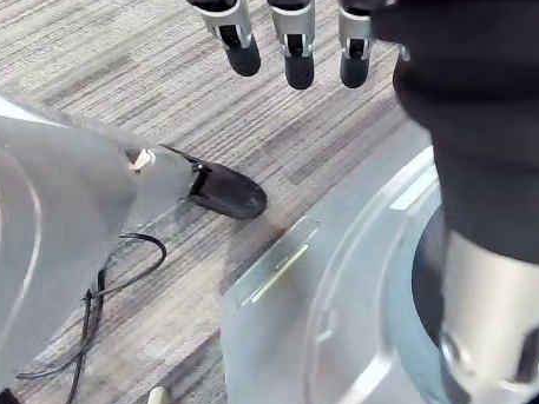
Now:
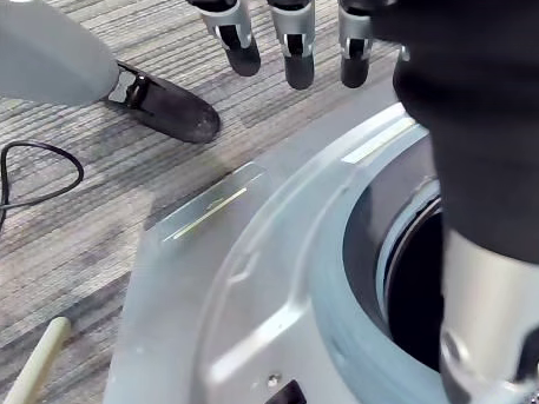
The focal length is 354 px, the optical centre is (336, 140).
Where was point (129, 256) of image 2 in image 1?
[210, 321]
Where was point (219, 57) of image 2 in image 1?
[263, 126]
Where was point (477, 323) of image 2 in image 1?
on the gripper
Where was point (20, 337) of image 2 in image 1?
out of view
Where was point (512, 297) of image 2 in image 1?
on the gripper
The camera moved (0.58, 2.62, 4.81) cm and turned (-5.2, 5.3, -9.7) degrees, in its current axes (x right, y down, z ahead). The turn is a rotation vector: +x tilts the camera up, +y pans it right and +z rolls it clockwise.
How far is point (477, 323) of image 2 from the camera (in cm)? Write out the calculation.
Match in image 1: it moves with the camera, so can't triangulate
Depth by eye ~ 7.0 cm
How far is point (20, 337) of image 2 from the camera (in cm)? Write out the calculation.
Match in image 1: out of view, so can't triangulate
Depth by eye ~ 46.6 cm
